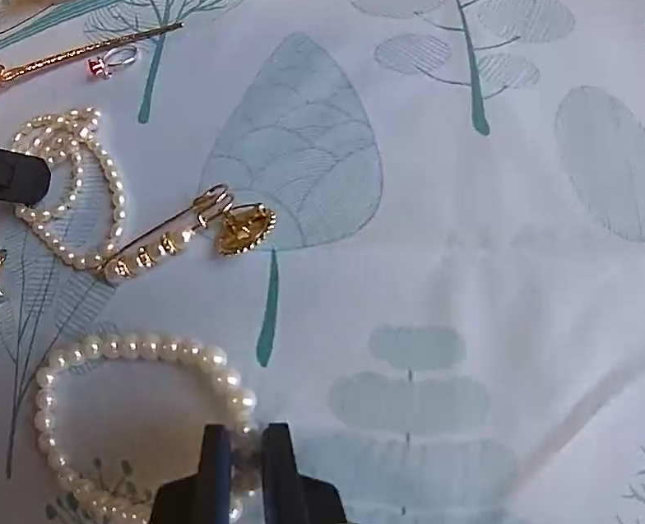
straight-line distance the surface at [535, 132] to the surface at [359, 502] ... 11.7 cm.
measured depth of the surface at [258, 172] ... 15.8 cm.
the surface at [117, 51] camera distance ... 20.0 cm.
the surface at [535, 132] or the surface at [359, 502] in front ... The surface at [359, 502].
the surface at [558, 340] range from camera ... 12.0 cm.
